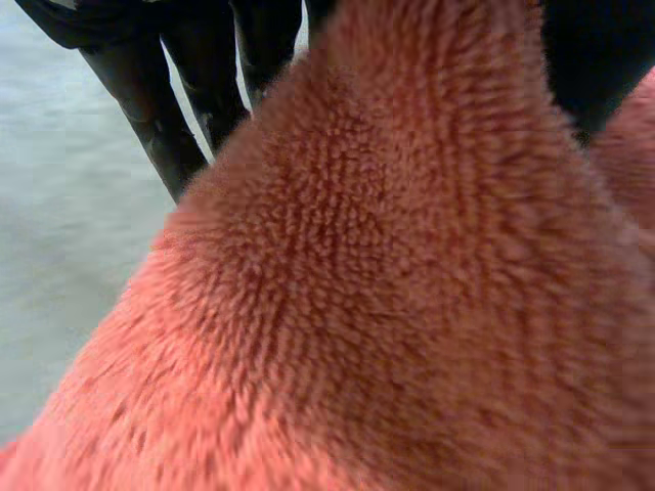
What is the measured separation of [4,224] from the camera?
0.536 metres
